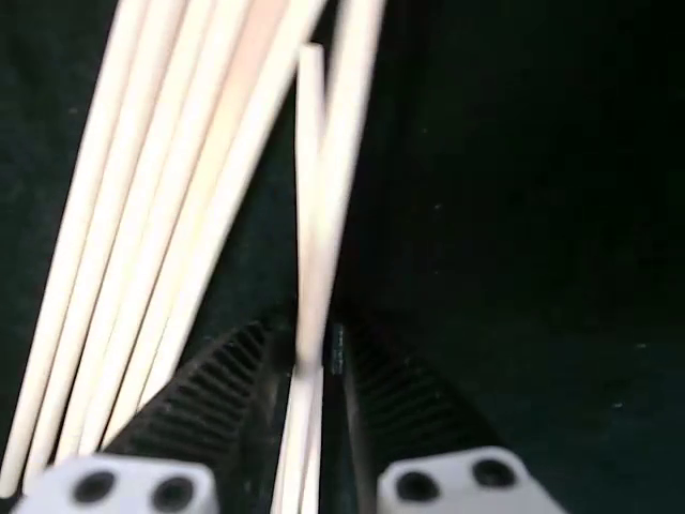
camera range to point (234, 233): 11.5cm
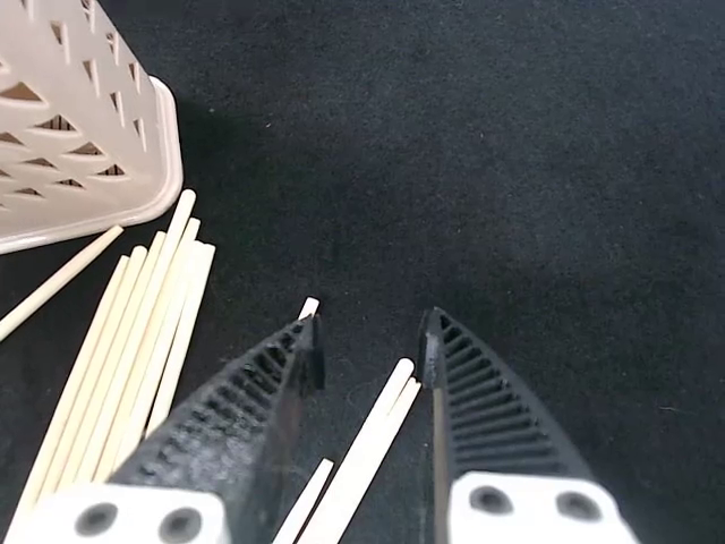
camera range to point (700, 307): 18.5cm
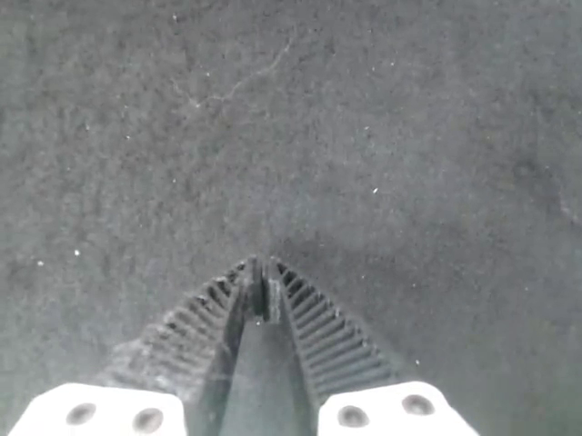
camera range to point (484, 186): 14.1cm
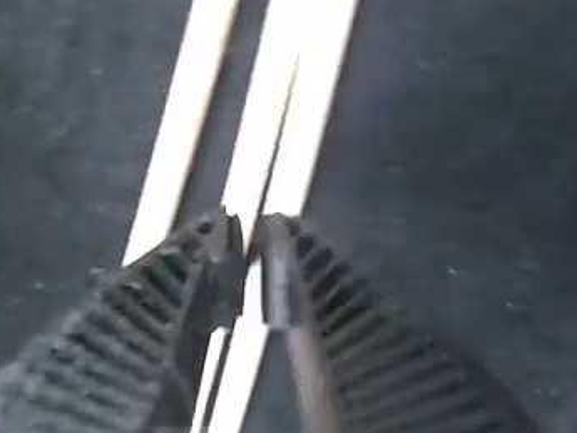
camera range to point (522, 290): 15.4cm
